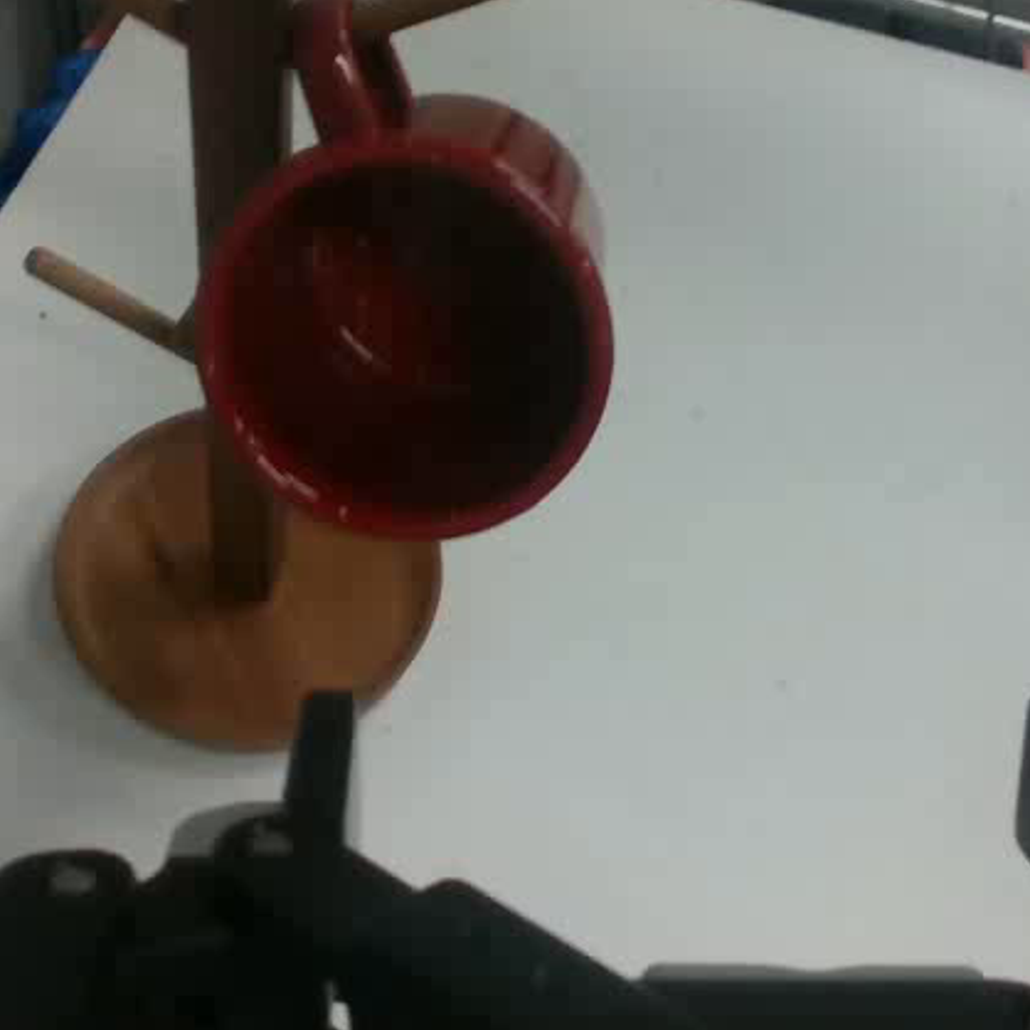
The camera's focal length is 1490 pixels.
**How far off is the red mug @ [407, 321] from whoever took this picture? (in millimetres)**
425 millimetres

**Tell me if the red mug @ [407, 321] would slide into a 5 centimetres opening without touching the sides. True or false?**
false

